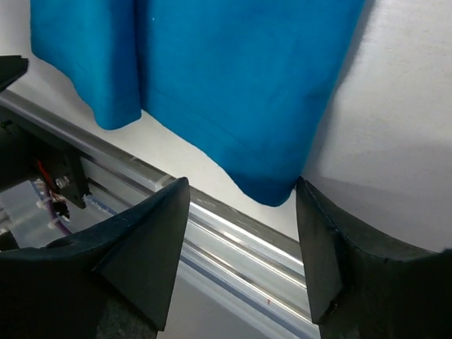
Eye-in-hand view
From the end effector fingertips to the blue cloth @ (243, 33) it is 3 in.
